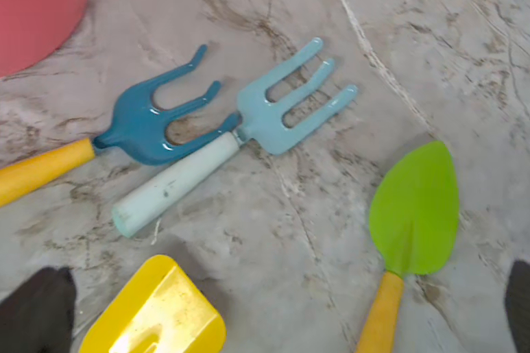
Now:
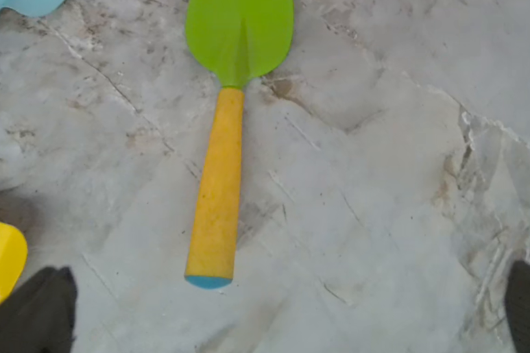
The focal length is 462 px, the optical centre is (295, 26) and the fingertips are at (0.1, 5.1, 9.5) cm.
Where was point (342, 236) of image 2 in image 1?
out of view
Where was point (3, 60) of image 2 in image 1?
[237, 175]
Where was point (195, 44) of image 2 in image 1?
[374, 225]
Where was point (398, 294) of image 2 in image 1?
out of view
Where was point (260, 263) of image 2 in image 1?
out of view
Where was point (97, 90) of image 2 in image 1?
[293, 228]
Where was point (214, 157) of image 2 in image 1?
[374, 331]
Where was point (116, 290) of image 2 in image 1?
out of view
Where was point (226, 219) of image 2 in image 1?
out of view
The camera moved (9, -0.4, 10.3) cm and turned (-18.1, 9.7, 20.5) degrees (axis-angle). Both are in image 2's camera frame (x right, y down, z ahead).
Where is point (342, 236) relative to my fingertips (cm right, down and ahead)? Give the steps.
Match in image 1: out of view, so can't triangulate
Estimated depth: about 28.9 cm
Right of the camera: about 3.0 cm
Down from the camera: about 12.3 cm
Offset = (right, down, depth) - fingertips = (3.0, 12.3, 28.9) - (0.1, 5.1, 9.5) = (2.9, 7.2, 19.4) cm
Is that point where the fingertips would close? no
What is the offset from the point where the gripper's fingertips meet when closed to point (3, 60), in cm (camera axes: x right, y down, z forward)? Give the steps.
Match in image 1: (237, 175)
Lens distortion: small
Without the rotation = (237, 175) rotated by (18.1, -9.7, -20.5) degrees = (191, 53)
Disparity in x = 191 - 3 = 188 px
Pixels from centre = 191 - 295 = -104 px
Depth = (focal length * move right - pixels from centre * move ahead) / disparity = (462 * 9 - (-104) * 10.3) / 188 = (4158 - (-1071.2)) / 188 = 5229.2 / 188 = 27.8 cm
Right of the camera = (x - centre x) * depth / focal length = (3 - 295) * 27.8 / 462 = -17.6 cm
Down from the camera = (y - centre y) * depth / focal length = (60 - 26) * 27.8 / 462 = 2.0 cm
Offset = (right, down, depth) - fingertips = (-17.6, 2.0, 27.8) - (0.1, 5.1, 9.5) = (-17.7, -3.1, 18.3) cm
Is that point where the fingertips would close? no
